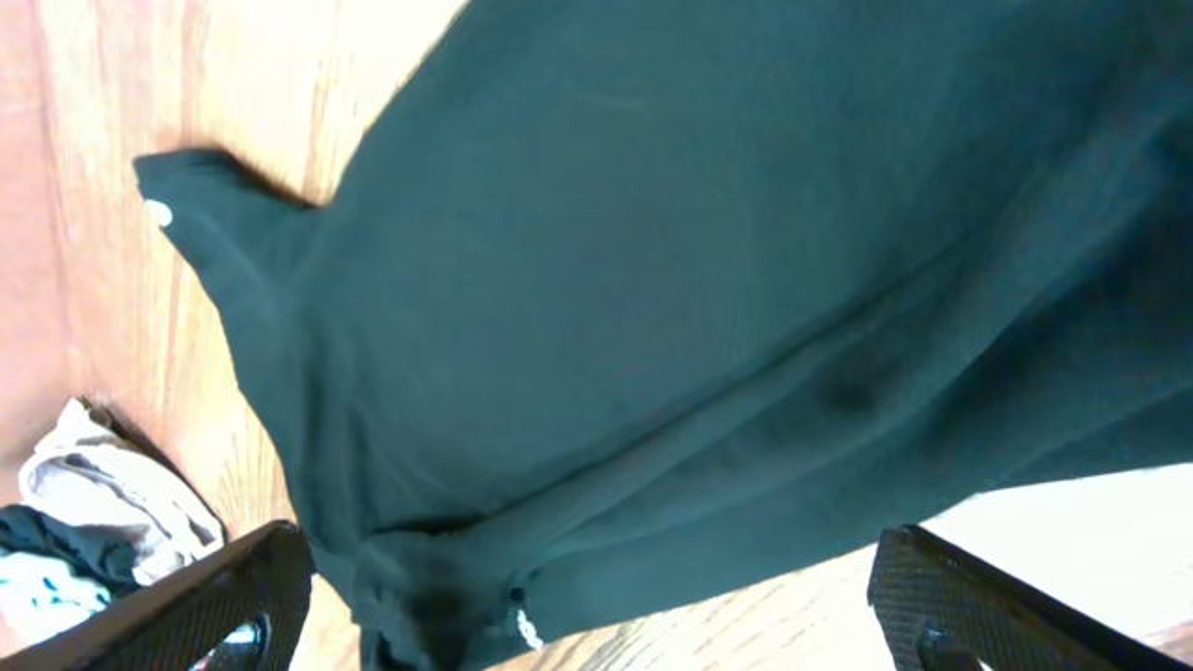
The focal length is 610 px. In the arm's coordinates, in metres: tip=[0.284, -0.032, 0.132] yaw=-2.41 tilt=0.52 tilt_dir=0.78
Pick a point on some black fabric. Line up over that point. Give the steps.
Black fabric: at (731, 287)
Spot straight below the gripper: (799, 277)
Error right in the picture: about -0.023 m
Error up in the picture: about -0.009 m
Picture right, in the arm's axes = (cos(yaw), sin(yaw)) = (cos(-2.41), sin(-2.41)) = (-0.744, -0.668)
Picture up, in the arm's axes = (-sin(yaw), cos(yaw)) = (0.668, -0.744)
Move = error right * picture right + error up * picture up = -0.023 * (-0.744, -0.668) + (-0.009) * (0.668, -0.744) = (0.011, 0.022) m
Goal = tip + move = (0.284, -0.032) + (0.011, 0.022) = (0.295, -0.010) m
Length of the move = sqrt(0.011^2 + 0.022^2) = 0.025 m
Lined up already (within 0.02 m)? 0.025 >= 0.02, so no
